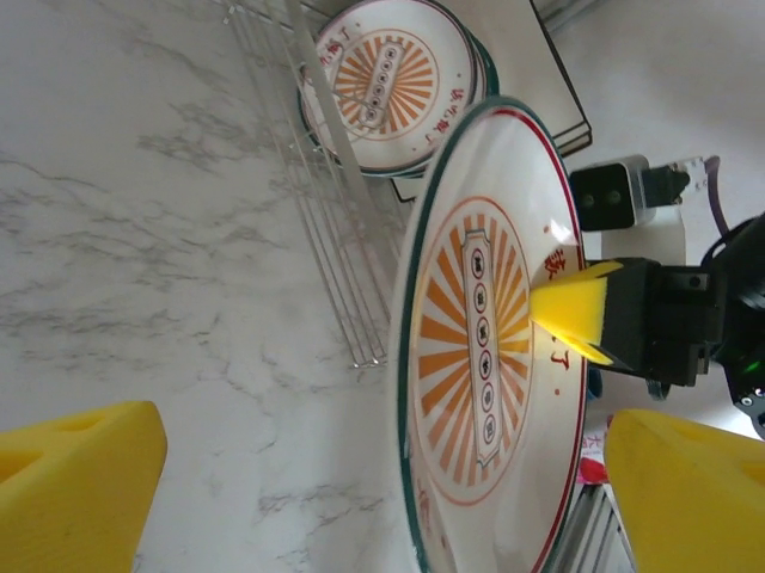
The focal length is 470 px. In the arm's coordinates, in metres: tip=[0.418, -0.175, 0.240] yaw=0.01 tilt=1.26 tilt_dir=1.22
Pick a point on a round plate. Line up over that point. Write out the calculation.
Round plate: at (490, 396)
Where the gripper would land: (38, 516)
Offset right in the picture ≈ 0.104 m
Offset up in the picture ≈ 0.044 m
Picture right, in the arm's axes = (cos(yaw), sin(yaw)) = (cos(0.01), sin(0.01)) = (1.000, 0.010)
Picture up, in the arm's axes = (-sin(yaw), cos(yaw)) = (-0.010, 1.000)
Move = offset right · picture right + offset up · picture up = 0.104 · (1.000, 0.010) + 0.044 · (-0.010, 1.000) = (0.104, 0.045) m
New position = tip + move = (0.418, -0.175) + (0.104, 0.045) = (0.522, -0.130) m
Length of the move = √(0.104² + 0.045²) = 0.113 m
Lined up before the move (within 0.02 m)? 0.113 ≥ 0.02, so no
